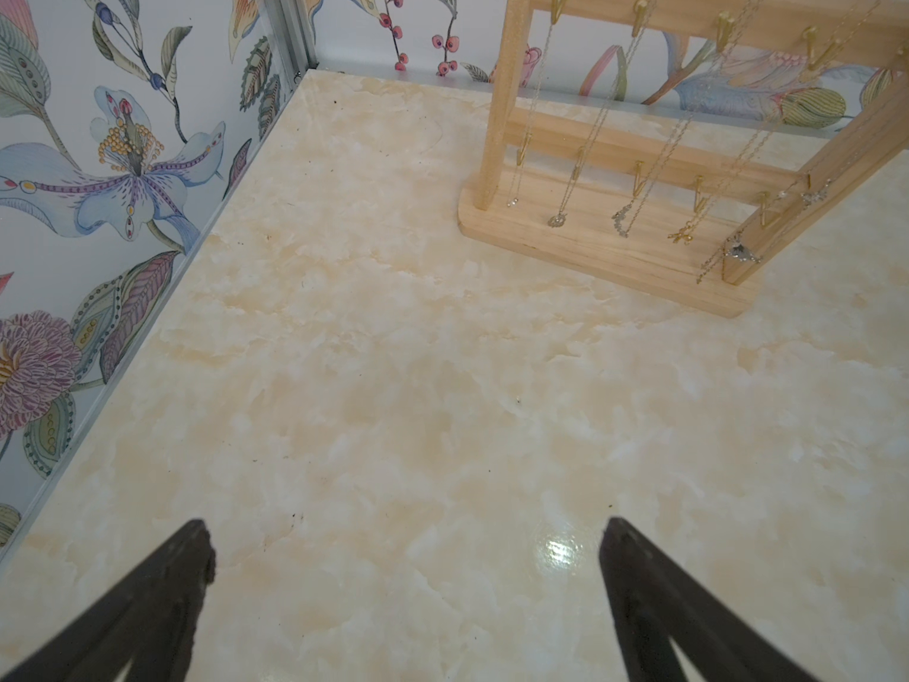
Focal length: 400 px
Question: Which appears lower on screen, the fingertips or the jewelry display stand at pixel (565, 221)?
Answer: the fingertips

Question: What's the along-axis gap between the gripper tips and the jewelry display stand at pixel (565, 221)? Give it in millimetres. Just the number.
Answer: 297

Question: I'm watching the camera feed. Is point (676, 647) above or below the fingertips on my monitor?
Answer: below

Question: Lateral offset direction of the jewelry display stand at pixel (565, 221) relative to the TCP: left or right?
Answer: right

